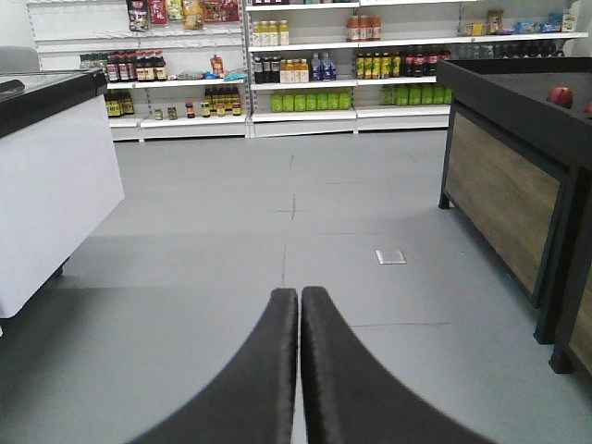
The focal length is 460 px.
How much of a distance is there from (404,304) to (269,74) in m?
2.779

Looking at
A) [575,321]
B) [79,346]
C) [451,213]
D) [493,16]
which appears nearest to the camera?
[575,321]

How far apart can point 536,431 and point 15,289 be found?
141.0 cm

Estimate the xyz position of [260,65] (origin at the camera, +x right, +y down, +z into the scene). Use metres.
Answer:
(-0.285, -1.220, 3.928)

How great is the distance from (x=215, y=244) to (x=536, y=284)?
1370 millimetres

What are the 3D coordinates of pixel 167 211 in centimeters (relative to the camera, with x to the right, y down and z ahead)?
(-71.7, 2.1, 261.5)

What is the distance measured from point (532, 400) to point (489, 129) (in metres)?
0.985

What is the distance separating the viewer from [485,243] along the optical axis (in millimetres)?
1924

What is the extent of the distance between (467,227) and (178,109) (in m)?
2.937

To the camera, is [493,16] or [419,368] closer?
[419,368]

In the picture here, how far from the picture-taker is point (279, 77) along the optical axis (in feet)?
12.959

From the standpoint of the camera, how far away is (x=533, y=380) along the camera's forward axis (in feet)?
4.466

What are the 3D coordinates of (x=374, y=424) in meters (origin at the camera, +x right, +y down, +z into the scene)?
(0.011, 0.029, 0.062)

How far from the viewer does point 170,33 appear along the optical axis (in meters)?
4.015

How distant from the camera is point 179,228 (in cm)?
240.6

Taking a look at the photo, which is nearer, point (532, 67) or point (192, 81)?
point (532, 67)

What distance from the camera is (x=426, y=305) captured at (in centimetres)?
170.8

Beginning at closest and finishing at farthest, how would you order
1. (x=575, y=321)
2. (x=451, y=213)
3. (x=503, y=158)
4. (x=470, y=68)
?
(x=575, y=321) → (x=503, y=158) → (x=470, y=68) → (x=451, y=213)

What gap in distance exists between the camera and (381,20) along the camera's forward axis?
3.982 m

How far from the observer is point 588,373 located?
1.225 m

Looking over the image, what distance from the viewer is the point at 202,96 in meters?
4.215

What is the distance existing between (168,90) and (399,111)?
2075mm

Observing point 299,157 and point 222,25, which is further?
point 222,25
